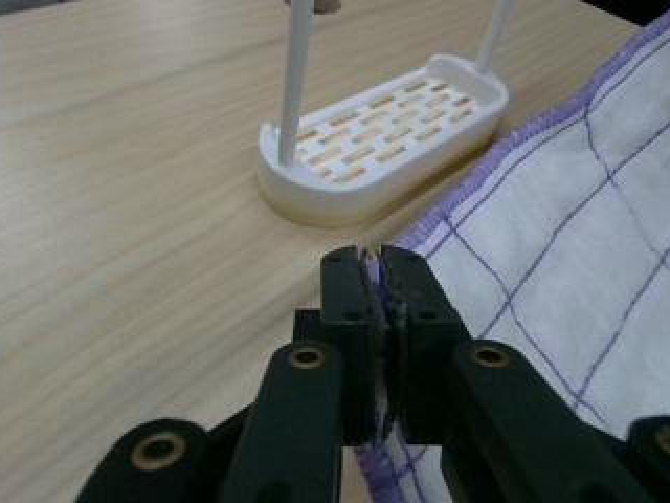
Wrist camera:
Q: Where along the depth axis is the surface at (122, 397), counting from the camera? (in millimeters) Answer in JSON.
A: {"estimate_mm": 154}
Q: Where along the depth axis is the surface at (589, 413), counting from the camera? (in millimeters) Answer in JSON.
A: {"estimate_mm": 165}
Q: Where along the depth axis is the surface at (564, 116), counting from the camera? (in millimeters) Answer in JSON.
A: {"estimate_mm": 196}
Q: Where along the depth axis is the surface at (243, 367), counting from the camera? (in millimeters) Answer in JSON.
A: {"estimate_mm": 167}
Q: Where along the depth axis is the surface at (348, 212), counting from the camera? (in millimeters) Answer in JSON.
A: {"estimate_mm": 210}
Q: Where along the depth axis is the surface at (254, 302), counting from the camera? (in millimeters) Answer in JSON.
A: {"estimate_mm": 185}
